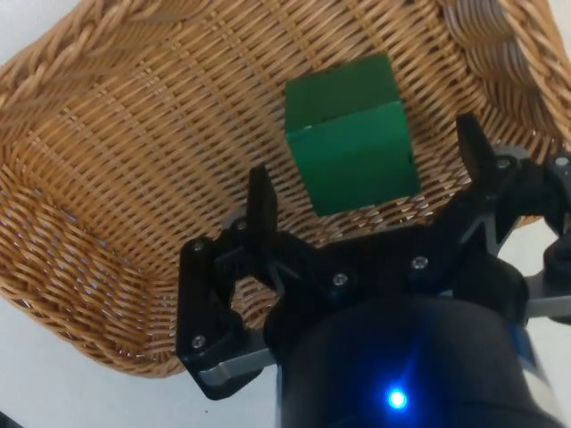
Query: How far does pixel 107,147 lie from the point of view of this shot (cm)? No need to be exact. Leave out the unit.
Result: 30
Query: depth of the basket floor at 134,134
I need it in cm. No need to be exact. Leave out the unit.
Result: 30
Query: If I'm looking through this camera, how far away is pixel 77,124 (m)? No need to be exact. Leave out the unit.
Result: 0.29
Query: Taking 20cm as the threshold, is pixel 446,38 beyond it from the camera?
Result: yep
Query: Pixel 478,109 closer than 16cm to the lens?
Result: nope
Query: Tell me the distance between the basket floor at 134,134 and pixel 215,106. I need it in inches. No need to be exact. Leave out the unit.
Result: 2
